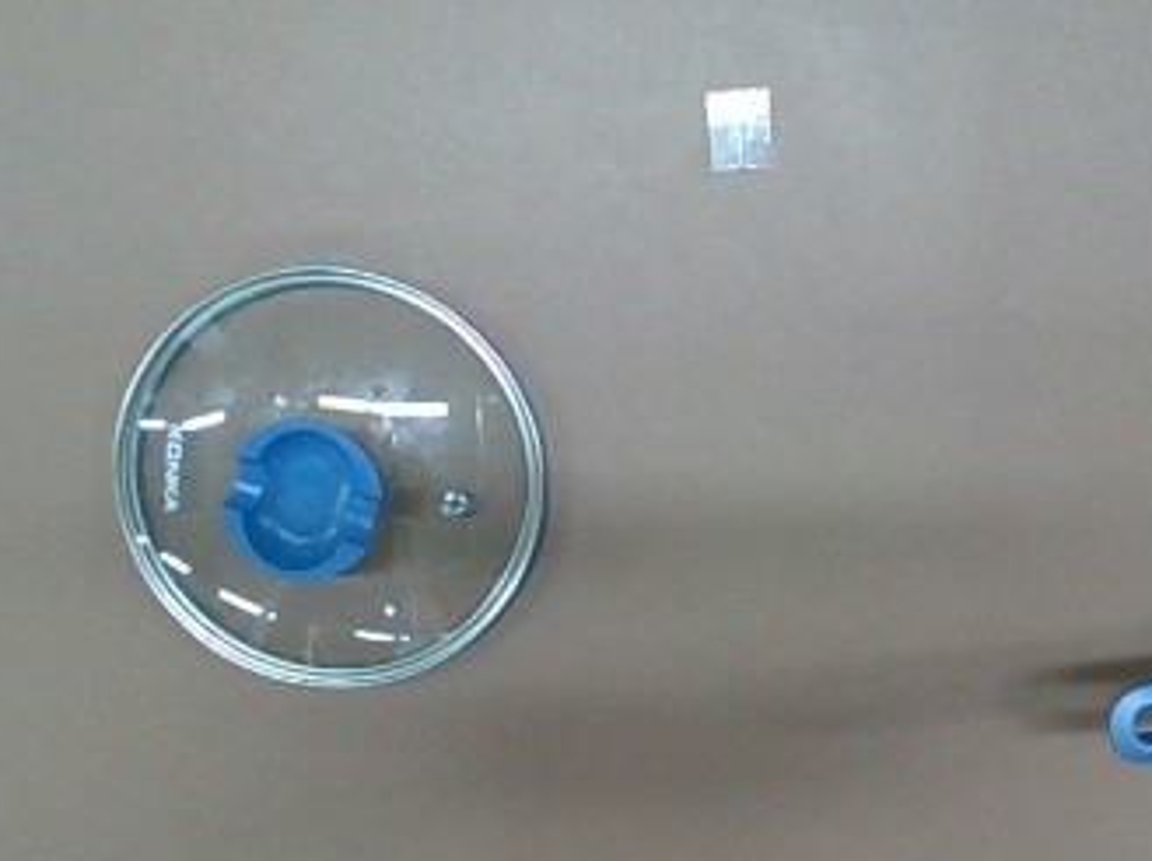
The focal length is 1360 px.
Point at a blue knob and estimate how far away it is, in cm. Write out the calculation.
Pixel: (302, 502)
Edges: (280, 576), (327, 426)
Size in pixels = √((327 - 280)² + (576 - 426)²) = 157 px
Actual size ≈ 6.0 cm
Depth = focal length × actual size / size in pixels = 1360 × 6.0 / 157 = 52.0 cm
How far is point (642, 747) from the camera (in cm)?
58.0
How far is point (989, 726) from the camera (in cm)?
58.4
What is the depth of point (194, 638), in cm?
56.5
